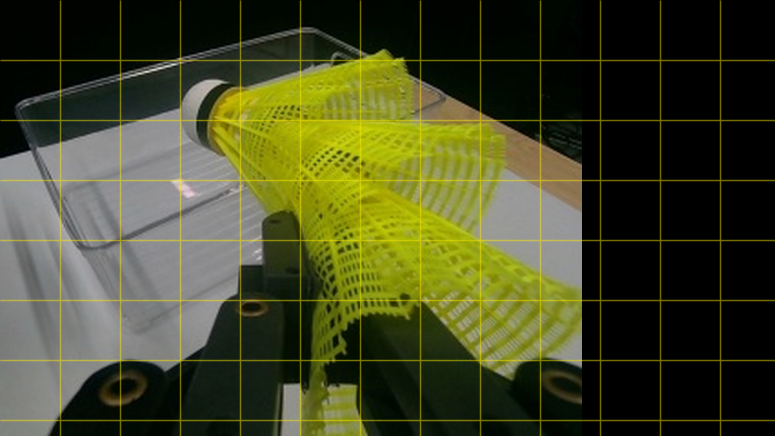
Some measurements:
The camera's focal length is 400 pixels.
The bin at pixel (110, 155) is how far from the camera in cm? 33.7
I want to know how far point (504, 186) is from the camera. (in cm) 34.1
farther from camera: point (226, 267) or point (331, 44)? point (331, 44)
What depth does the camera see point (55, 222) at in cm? 28.3
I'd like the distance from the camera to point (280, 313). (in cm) 6.9
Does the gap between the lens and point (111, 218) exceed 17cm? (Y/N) Y.
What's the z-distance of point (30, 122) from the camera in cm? 25.8
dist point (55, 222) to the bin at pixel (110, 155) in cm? 8.1
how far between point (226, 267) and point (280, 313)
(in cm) 19.9
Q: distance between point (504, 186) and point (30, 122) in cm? 36.8
